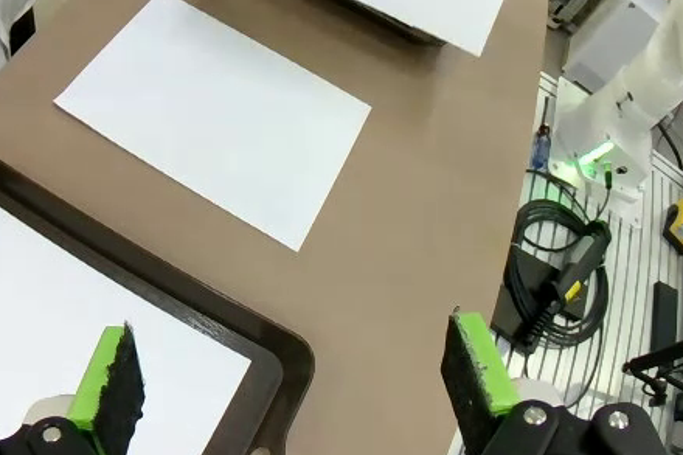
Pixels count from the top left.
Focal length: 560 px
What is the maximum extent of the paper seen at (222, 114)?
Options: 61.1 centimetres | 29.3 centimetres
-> 29.3 centimetres
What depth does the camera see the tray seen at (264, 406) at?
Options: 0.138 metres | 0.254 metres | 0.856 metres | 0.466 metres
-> 0.466 metres
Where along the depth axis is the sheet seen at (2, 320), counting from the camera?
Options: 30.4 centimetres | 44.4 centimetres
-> 44.4 centimetres
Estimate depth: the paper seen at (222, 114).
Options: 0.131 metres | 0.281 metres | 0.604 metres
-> 0.604 metres
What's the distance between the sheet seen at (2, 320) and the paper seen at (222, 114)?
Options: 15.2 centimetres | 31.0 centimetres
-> 31.0 centimetres
